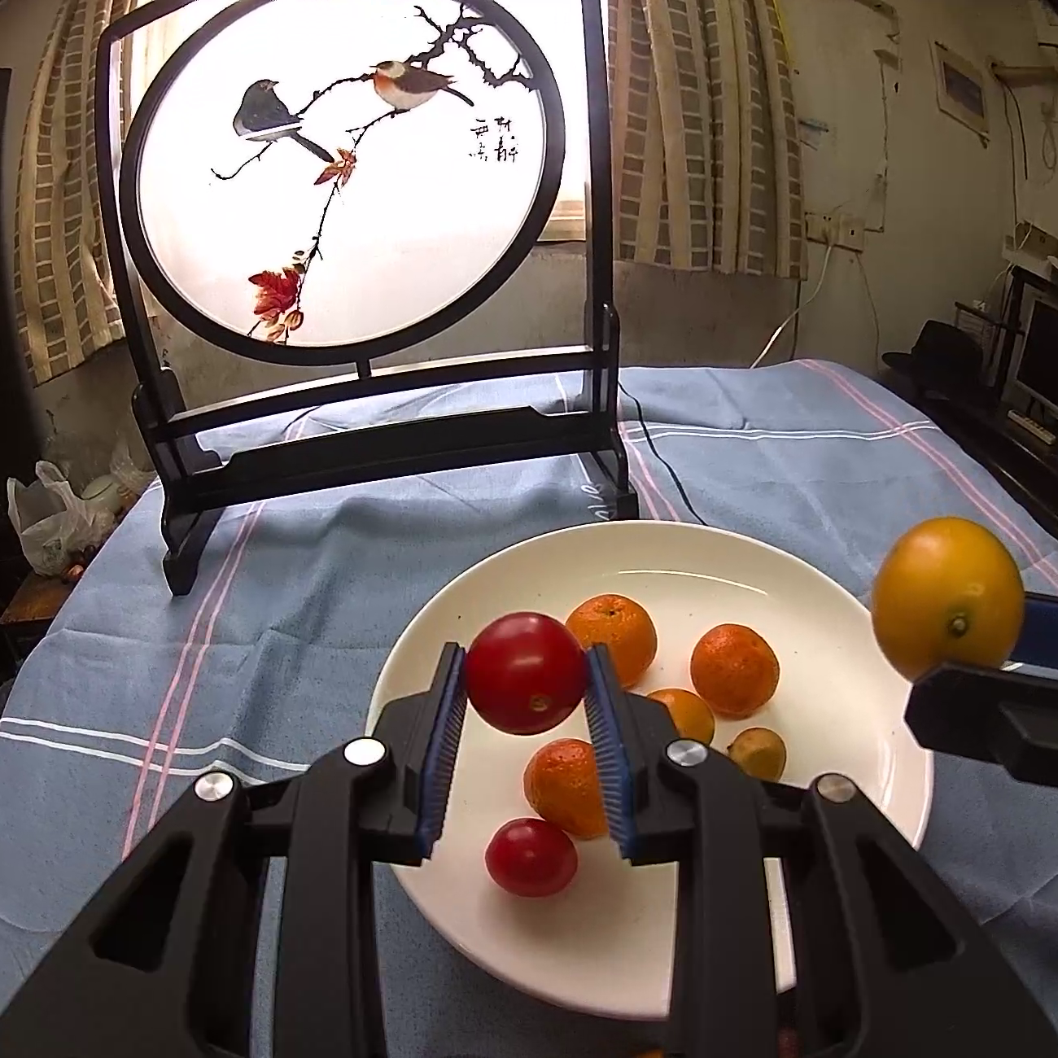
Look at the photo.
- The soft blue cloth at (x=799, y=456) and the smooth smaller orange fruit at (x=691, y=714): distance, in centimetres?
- 33.5 centimetres
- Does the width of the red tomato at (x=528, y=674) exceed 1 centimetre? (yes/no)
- yes
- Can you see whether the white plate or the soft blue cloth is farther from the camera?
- the soft blue cloth
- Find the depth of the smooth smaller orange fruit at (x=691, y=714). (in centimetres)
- 18.2 centimetres
